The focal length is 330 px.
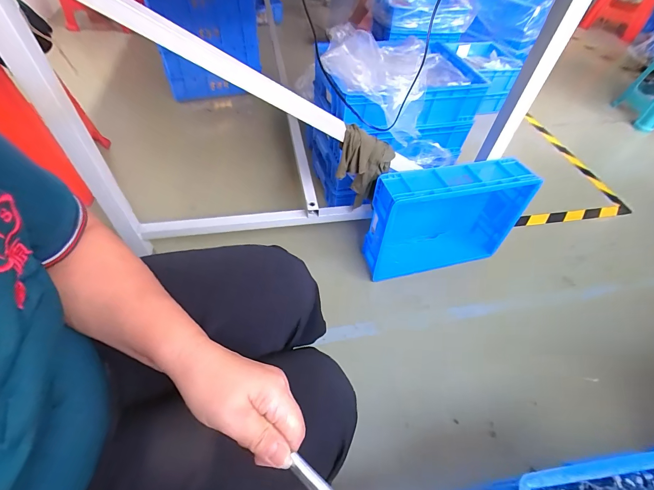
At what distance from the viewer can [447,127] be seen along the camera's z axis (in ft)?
2.934

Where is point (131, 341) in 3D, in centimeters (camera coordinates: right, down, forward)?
(-17.2, 8.5, 28.6)

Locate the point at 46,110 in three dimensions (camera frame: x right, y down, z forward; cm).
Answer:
(-48.7, -23.3, 56.5)

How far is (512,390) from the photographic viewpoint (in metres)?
0.773

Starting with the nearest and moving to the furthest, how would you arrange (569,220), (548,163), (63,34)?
1. (569,220)
2. (548,163)
3. (63,34)

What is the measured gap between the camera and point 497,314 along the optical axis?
880 mm

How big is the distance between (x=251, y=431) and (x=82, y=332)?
0.616ft

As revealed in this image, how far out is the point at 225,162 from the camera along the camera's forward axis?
65.56 inches

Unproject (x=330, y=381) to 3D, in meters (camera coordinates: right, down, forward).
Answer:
(0.003, 0.153, 0.363)

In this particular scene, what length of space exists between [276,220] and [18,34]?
22.52 inches

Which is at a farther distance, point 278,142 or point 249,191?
point 249,191

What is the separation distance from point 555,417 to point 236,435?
806mm

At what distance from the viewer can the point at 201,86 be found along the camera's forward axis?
1468 mm

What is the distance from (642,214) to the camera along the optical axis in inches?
44.74

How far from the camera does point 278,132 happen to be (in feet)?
4.681

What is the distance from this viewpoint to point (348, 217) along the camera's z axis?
3.022 feet

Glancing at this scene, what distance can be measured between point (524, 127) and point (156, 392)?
1.654 m

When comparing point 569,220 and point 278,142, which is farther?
point 278,142

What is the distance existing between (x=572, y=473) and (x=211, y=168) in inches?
69.35

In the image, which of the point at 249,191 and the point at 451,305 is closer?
the point at 451,305

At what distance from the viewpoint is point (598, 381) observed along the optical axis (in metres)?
0.794

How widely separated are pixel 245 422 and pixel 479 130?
4.846 feet

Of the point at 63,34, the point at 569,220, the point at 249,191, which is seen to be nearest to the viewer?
the point at 569,220
